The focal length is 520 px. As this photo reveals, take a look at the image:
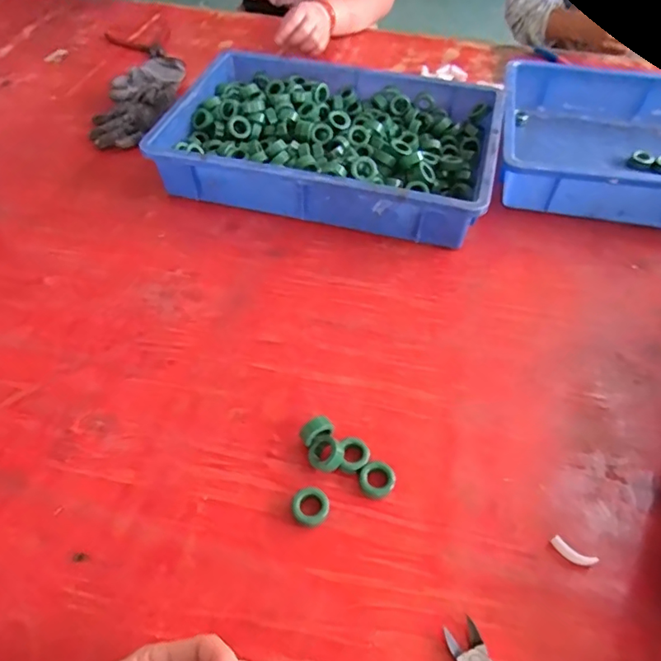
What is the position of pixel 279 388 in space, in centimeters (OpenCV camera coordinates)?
(-5.1, 5.8, 51.6)

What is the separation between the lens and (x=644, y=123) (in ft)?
2.689

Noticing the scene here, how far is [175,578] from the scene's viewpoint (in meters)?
0.408

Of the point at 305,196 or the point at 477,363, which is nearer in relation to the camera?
the point at 477,363

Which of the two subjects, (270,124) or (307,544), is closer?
(307,544)

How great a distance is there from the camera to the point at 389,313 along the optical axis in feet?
1.911

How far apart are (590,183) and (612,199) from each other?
0.039 meters

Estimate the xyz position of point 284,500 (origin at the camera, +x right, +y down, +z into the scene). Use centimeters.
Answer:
(-4.0, 14.7, 44.8)

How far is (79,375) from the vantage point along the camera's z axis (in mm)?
527

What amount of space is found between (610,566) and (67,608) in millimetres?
426

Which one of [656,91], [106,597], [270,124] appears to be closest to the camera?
[106,597]

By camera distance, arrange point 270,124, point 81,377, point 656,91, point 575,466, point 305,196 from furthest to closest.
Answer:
point 656,91 → point 270,124 → point 305,196 → point 81,377 → point 575,466

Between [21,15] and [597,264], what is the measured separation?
3.945 feet

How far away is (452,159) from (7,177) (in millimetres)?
620

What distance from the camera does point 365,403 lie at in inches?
20.01

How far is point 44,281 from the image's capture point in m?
0.605

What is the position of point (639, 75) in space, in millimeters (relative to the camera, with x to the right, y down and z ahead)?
(469, -387, 786)

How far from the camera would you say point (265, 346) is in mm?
547

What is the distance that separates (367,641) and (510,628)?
0.356 ft

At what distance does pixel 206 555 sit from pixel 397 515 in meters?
0.161

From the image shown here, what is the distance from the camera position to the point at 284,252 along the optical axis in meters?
0.635

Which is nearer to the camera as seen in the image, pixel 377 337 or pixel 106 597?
pixel 106 597

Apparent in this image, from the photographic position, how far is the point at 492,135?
66.8 cm
